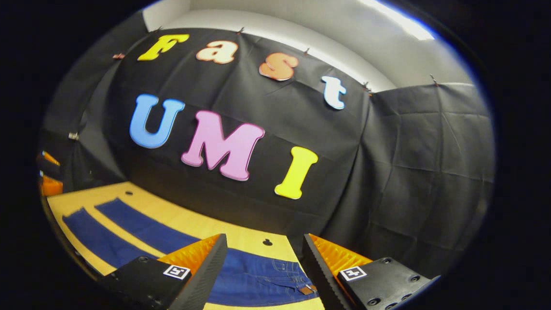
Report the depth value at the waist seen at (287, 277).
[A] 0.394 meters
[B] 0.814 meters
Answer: [A] 0.394 meters
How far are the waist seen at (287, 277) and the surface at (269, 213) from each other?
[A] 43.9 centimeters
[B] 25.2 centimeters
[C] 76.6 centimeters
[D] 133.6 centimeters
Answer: [A] 43.9 centimeters
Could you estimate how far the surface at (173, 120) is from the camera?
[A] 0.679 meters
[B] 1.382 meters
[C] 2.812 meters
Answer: [A] 0.679 meters
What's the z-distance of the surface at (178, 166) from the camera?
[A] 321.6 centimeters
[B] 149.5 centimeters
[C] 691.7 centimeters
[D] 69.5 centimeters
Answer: [D] 69.5 centimeters
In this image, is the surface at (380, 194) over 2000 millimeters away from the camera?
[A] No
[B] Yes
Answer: [A] No
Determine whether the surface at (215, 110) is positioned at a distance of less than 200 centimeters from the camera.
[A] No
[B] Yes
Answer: [B] Yes
